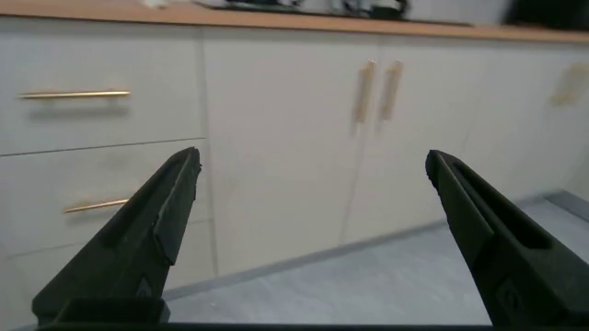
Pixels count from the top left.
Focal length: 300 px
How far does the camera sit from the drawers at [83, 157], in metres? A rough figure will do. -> 0.56 metres.
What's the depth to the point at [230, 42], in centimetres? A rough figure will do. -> 56 centimetres.
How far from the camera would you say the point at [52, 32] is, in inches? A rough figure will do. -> 18 inches.
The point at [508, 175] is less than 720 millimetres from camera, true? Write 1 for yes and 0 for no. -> 0
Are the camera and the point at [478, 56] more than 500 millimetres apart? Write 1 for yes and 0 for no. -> 1
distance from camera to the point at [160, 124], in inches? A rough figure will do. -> 23 inches.
